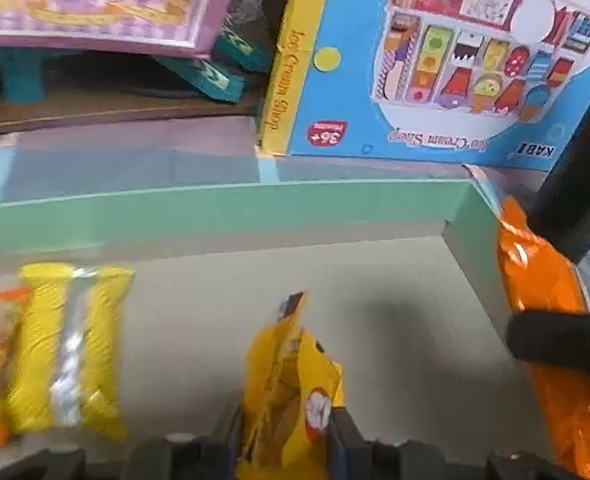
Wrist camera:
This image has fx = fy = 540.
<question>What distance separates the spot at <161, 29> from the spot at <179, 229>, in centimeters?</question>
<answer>15.0 cm</answer>
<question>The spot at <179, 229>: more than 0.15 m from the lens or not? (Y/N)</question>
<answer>Y</answer>
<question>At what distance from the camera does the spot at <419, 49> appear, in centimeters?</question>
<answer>39.1 cm</answer>
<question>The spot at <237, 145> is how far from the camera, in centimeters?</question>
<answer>42.6 cm</answer>
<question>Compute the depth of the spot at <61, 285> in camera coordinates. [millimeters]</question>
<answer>269 mm</answer>
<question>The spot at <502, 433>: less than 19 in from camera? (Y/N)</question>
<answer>Y</answer>
